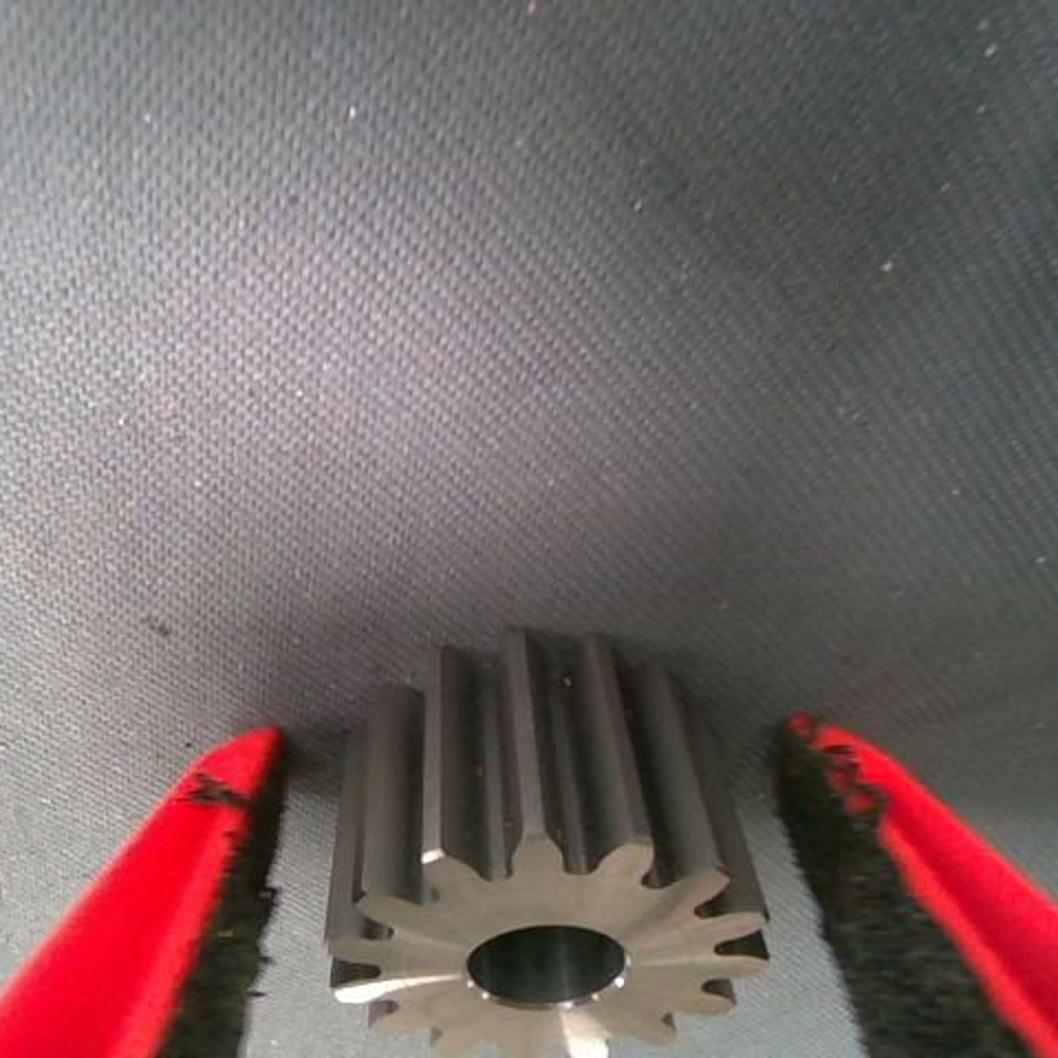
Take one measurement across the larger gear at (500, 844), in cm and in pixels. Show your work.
True size ≈ 3.8 cm
Endpoints: (336, 844), (743, 844)
Apparent size = 743 − 336 = 407 px
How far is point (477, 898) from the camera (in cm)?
7.2
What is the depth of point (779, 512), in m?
0.079
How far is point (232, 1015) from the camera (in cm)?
7.2
